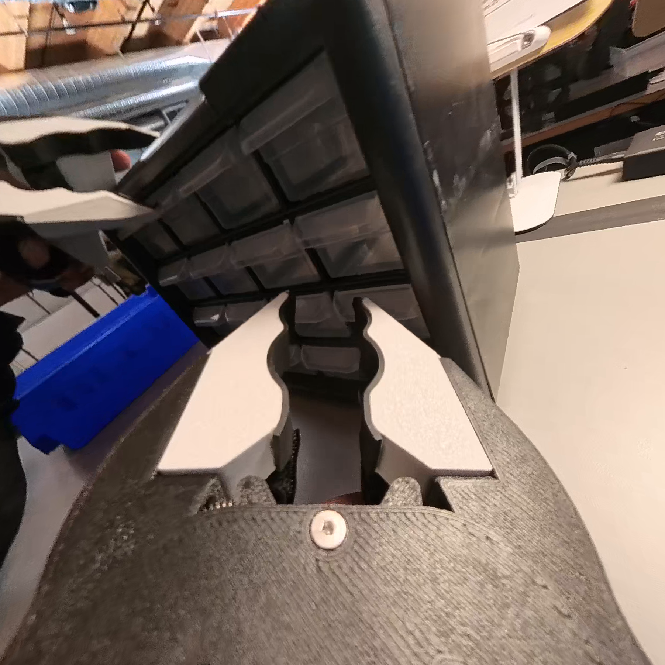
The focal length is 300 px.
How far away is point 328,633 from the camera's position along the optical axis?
4.1 centimetres

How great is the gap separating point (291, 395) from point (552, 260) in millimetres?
275

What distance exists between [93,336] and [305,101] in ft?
2.171

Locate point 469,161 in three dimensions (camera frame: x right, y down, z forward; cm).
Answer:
(6.6, -8.3, 14.2)

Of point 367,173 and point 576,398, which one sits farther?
point 576,398

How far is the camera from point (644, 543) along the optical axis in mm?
122

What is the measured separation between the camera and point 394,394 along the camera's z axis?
0.271 feet

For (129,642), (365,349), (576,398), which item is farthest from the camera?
(576,398)

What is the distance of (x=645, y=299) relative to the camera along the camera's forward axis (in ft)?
0.664

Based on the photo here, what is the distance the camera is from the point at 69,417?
392mm

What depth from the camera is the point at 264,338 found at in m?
0.102

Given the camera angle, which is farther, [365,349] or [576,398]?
[576,398]

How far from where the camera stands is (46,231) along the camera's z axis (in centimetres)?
16.9

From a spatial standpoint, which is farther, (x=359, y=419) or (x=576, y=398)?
(x=359, y=419)

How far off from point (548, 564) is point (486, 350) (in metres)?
0.127

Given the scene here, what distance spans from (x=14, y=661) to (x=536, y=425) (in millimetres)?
208

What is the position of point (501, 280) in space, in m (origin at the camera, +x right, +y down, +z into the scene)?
(0.114, -0.036, 0.201)

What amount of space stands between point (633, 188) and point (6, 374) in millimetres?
636

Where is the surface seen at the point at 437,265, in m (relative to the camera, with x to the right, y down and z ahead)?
(0.042, -0.027, 0.120)

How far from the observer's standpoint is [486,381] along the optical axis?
164 millimetres

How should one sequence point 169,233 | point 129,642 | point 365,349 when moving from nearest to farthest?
1. point 129,642
2. point 365,349
3. point 169,233

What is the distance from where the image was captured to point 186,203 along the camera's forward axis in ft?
0.597

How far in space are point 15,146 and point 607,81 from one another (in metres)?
1.747
